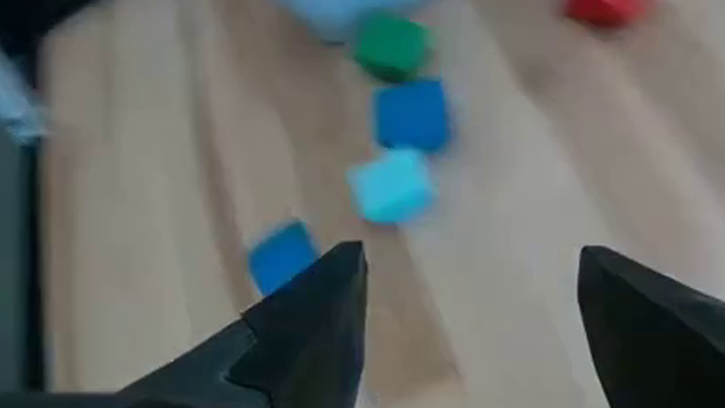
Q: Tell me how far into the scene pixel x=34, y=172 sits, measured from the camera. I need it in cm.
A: Approximately 45.3 cm.
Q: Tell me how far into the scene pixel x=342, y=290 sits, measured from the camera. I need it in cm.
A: Approximately 8.8 cm.
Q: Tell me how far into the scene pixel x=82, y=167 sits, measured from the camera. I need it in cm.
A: Approximately 43.3 cm.
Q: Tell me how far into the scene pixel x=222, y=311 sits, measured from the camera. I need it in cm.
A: Approximately 33.4 cm.
